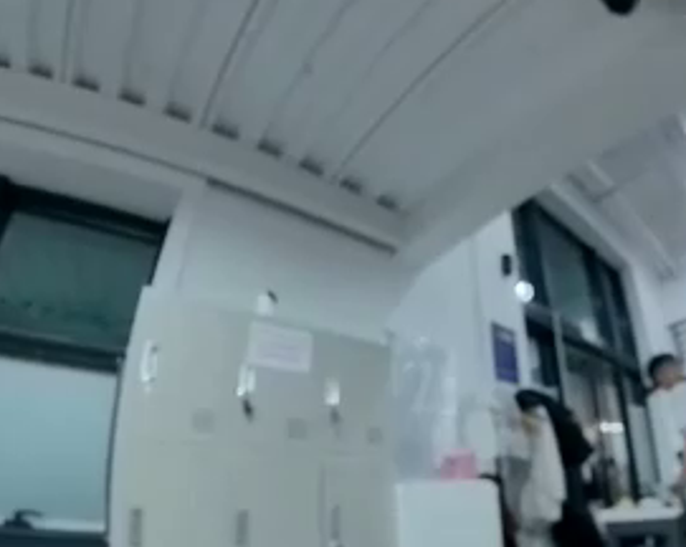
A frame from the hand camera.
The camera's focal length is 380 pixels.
Can you measure the spot at pixel (654, 444) to the lockers at (241, 477)? Use cm. Tell me briefly.
Answer:
Straight line: 566 cm.
Which is closer to the camera if you compare the spot at pixel (654, 444) and the lockers at (241, 477)? Tell me briefly.
Answer:
Closer: the lockers at (241, 477)
How far is the spot at pixel (555, 120) located from the spot at pixel (659, 305)? Use cm. Tell me briefly.
Answer:
Around 625 cm.
hey which is further back, the spot at pixel (563, 459) or the spot at pixel (282, 431)
Tell me briefly.
Answer:
Looks like the spot at pixel (563, 459).
Distance of the spot at pixel (274, 92) relative to the spot at pixel (563, 459)? Use cm. Tell me briefly.
Answer:
Estimated: 250 cm.
